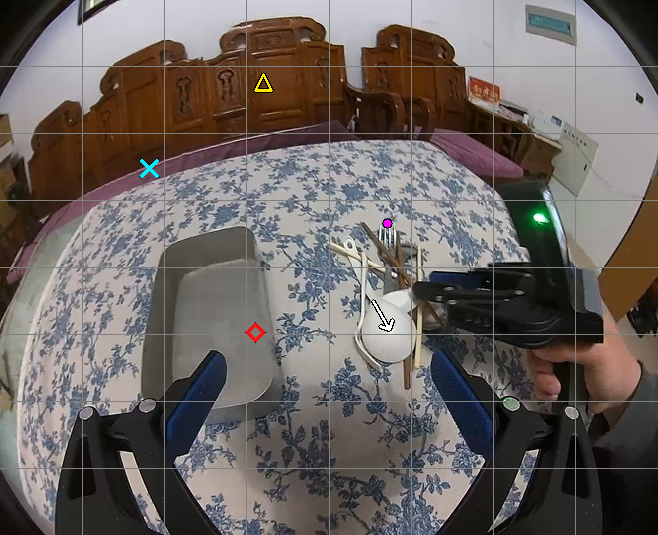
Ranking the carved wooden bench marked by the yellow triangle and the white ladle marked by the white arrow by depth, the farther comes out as the carved wooden bench.
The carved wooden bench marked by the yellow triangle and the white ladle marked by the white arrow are one hundred twenty-seven centimetres apart.
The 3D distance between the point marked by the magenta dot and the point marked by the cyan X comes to one hundred seventeen centimetres.
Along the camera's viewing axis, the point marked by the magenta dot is thirty-eight centimetres out.
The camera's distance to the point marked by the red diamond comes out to twenty-six centimetres.
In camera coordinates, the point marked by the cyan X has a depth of ninety centimetres.
